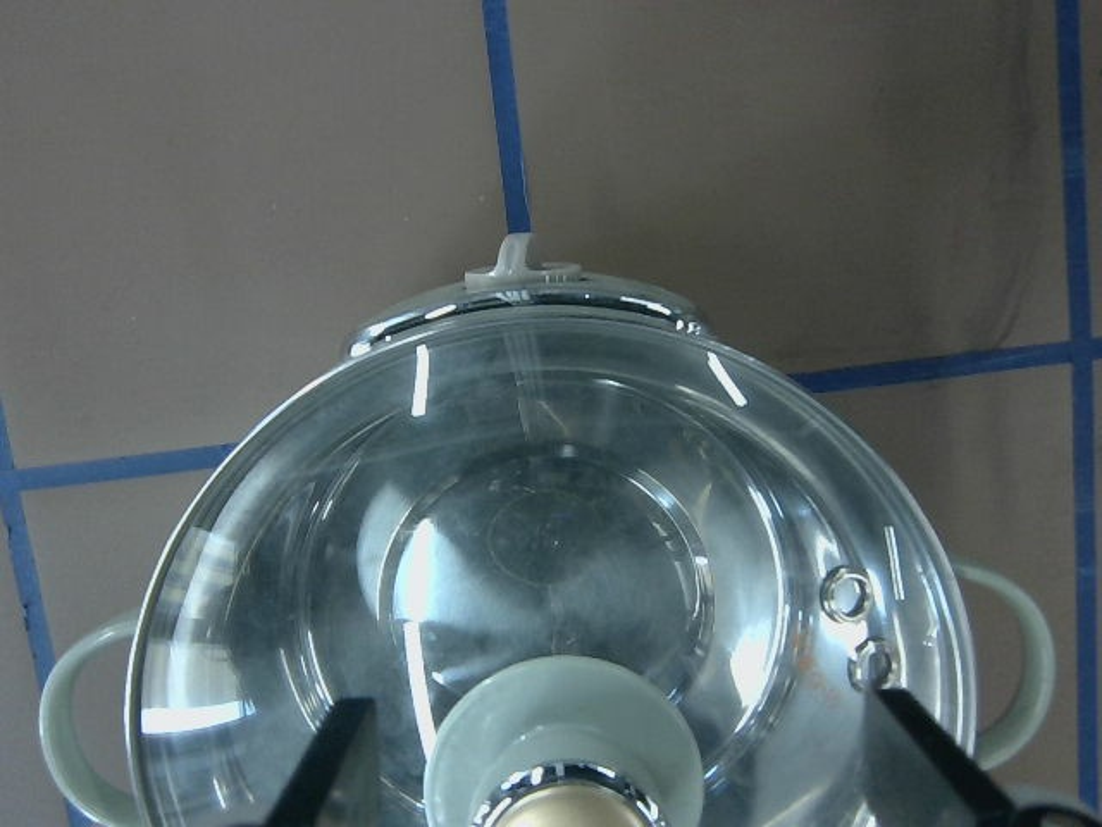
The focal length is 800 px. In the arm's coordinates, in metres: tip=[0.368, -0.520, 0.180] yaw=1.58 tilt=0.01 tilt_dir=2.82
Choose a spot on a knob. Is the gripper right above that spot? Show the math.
Knob: at (569, 798)
Spot straight below the gripper: (589, 554)
Error right in the image: about -0.009 m
Error up in the image: about -0.023 m
Image right, in the arm's axes = (cos(yaw), sin(yaw)) = (cos(1.58), sin(1.58)) = (-0.009, 1.000)
Image up, in the arm's axes = (-sin(yaw), cos(yaw)) = (-1.000, -0.009)
Move = error right * image right + error up * image up = -0.009 * (-0.009, 1.000) + (-0.023) * (-1.000, -0.009) = (0.023, -0.009) m
New position = tip + move = (0.368, -0.520) + (0.023, -0.009) = (0.391, -0.529) m
Distance to move = sqrt(0.023^2 + (-0.009)^2) = 0.025 m
Lined up (within 0.02 m)? 0.025 >= 0.02, so no
